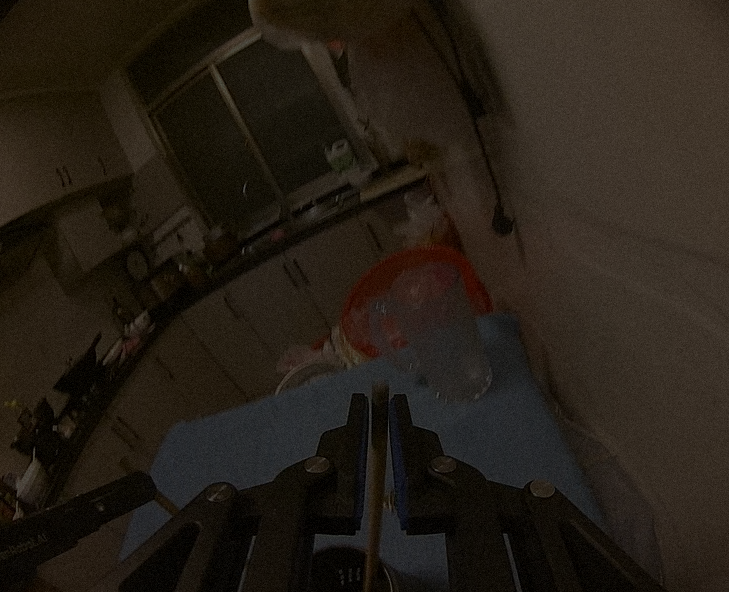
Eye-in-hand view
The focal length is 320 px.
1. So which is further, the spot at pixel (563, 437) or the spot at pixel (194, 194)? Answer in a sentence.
From the camera's viewpoint, the farther of the spot at pixel (563, 437) and the spot at pixel (194, 194) is the spot at pixel (194, 194).
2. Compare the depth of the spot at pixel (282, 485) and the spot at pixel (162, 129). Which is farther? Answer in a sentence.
Between the spot at pixel (282, 485) and the spot at pixel (162, 129), the object deeper in the scene is the spot at pixel (162, 129).
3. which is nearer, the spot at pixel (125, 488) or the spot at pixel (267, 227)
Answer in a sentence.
The nearer to the camera, of the spot at pixel (125, 488) and the spot at pixel (267, 227), is the spot at pixel (125, 488).
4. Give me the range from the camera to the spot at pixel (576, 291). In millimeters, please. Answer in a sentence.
Along the camera's viewing axis, the spot at pixel (576, 291) is 344 mm out.
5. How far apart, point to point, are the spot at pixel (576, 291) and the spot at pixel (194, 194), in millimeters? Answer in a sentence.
The straight-line distance between the spot at pixel (576, 291) and the spot at pixel (194, 194) is 2169 mm.
